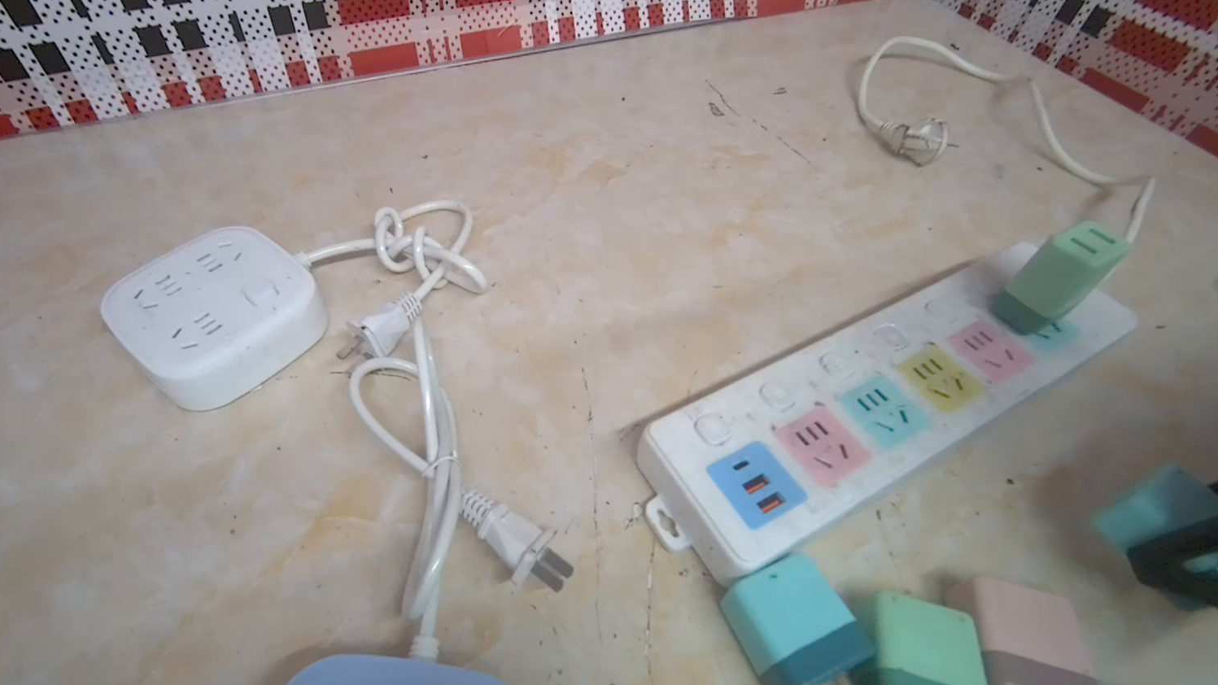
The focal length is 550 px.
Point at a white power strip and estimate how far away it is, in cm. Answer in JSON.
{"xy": [760, 464], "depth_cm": 25.7}
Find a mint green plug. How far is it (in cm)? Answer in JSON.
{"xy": [1080, 256], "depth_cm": 27.3}
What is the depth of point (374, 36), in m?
0.548
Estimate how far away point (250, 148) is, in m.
0.444
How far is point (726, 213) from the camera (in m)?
0.412
